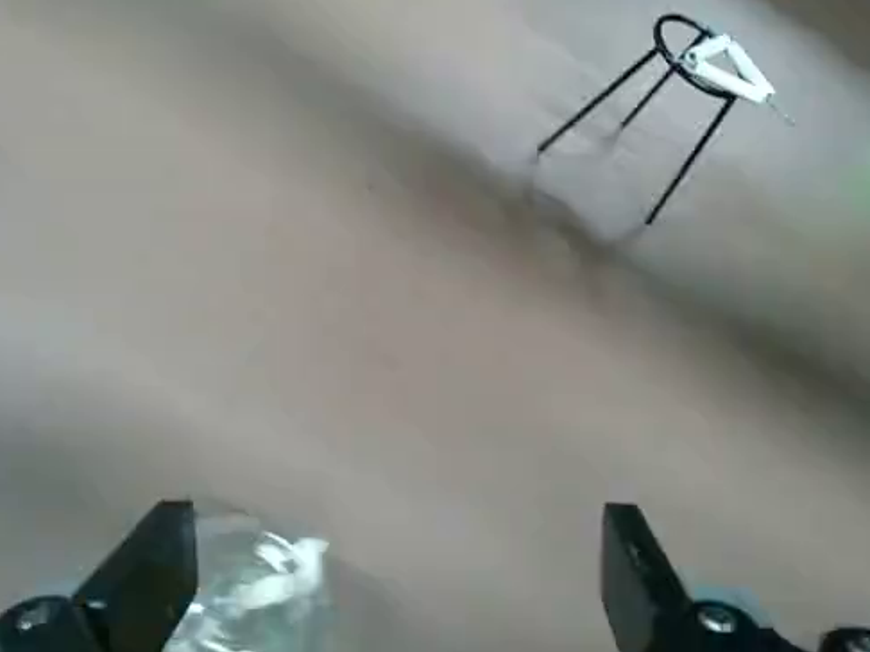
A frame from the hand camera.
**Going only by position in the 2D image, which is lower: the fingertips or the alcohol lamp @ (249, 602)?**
The alcohol lamp @ (249, 602)

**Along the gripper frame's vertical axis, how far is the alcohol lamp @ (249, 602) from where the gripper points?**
Down by 11.6 cm

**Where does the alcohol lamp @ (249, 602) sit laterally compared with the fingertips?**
Left by 8.3 cm

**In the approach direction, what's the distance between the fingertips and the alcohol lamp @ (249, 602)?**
About 15.1 cm

